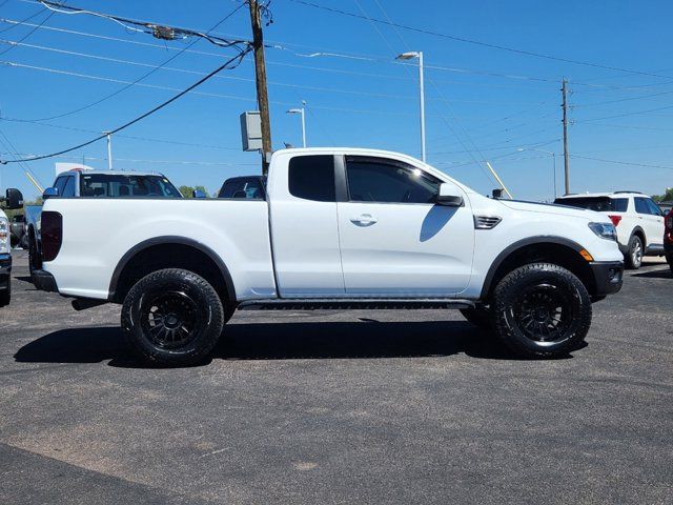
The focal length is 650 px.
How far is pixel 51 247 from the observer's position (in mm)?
5875

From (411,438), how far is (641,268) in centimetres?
1321

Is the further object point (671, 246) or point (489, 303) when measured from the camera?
point (671, 246)

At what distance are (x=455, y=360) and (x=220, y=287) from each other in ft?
7.67

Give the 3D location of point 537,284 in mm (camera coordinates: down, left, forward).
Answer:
(297, -1867, 6008)

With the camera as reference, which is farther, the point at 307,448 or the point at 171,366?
the point at 171,366

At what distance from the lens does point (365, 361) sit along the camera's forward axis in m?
6.09

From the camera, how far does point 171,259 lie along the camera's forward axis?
6145 millimetres

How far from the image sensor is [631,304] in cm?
950

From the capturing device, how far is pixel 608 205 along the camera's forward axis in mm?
14945

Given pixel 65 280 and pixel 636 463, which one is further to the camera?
pixel 65 280

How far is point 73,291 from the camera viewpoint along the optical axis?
585cm

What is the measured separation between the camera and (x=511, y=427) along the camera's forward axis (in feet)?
13.8

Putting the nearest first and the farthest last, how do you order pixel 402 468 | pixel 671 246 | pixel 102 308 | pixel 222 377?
pixel 402 468, pixel 222 377, pixel 102 308, pixel 671 246

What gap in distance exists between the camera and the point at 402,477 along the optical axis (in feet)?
11.4

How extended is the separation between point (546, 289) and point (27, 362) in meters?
4.95

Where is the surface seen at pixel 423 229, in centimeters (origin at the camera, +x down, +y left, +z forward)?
(-21, -80, 601)

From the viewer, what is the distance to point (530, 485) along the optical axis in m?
3.35

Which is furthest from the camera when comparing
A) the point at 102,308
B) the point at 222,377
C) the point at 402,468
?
the point at 102,308

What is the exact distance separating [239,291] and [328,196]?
1.21 meters

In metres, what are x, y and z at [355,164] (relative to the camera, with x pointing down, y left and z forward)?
(-0.84, -0.19, 6.20)

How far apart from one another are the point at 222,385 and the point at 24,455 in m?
1.74

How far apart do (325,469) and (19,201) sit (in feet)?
26.0
